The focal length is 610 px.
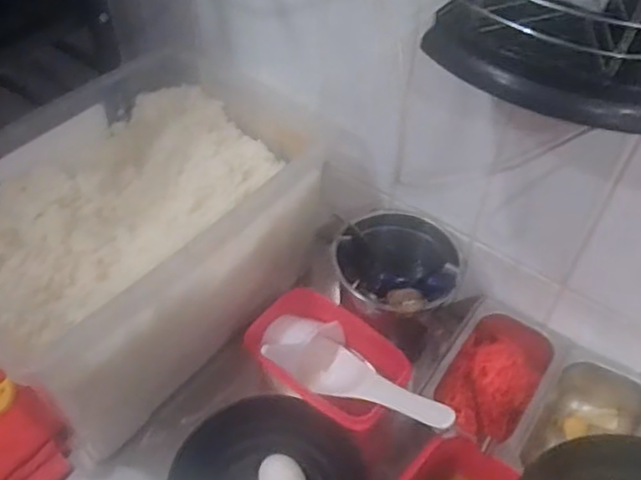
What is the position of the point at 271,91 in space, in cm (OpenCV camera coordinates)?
(-5.8, -17.4, 71.2)

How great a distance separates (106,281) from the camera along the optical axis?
0.67 meters

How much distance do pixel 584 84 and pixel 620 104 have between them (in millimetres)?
25

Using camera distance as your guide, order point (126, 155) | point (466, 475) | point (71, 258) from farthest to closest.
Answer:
point (126, 155)
point (71, 258)
point (466, 475)

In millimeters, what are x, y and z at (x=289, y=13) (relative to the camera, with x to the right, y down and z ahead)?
(-33, -240, 642)

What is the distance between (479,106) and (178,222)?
1.148ft

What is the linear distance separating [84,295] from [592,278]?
0.52 metres

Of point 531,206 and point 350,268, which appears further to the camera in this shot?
point 350,268

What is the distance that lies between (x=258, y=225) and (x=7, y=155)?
0.30 m

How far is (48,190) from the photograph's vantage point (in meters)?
0.67

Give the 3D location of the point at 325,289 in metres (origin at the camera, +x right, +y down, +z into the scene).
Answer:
(0.006, 0.069, 0.867)

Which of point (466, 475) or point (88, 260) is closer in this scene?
point (466, 475)

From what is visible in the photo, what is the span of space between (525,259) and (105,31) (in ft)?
1.76

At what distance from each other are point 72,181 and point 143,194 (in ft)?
0.27

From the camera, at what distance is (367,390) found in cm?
61.8

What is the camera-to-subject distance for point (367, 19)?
0.59m

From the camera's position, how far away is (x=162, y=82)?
0.75 meters

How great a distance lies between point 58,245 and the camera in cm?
66.0

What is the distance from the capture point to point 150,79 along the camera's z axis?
2.462 feet

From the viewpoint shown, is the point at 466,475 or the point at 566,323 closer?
the point at 466,475

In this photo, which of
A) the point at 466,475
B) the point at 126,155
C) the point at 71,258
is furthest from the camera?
the point at 126,155

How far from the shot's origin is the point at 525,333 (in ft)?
2.37

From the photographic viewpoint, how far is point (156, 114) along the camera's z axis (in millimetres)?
750
